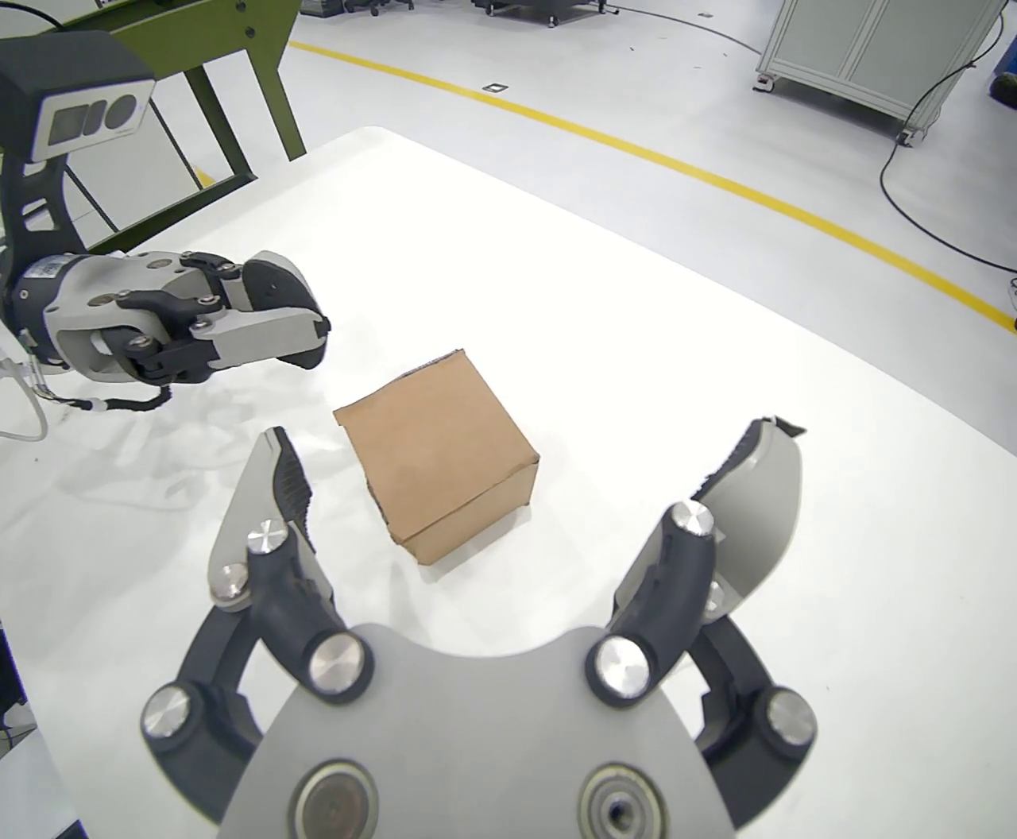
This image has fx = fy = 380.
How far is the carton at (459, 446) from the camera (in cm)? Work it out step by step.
Physical size ~ 7.9 cm
Edge pixels: (371, 494), (512, 419)
Size in pixels = sqrt((512 - 371)**2 + (494 - 419)**2) = 160 px
Distance from the camera = focal length * physical size / size in pixels = 380 * 7.9 / 160 = 18.8 cm
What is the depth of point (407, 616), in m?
0.23
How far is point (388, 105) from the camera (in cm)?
207.2
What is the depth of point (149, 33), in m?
0.36
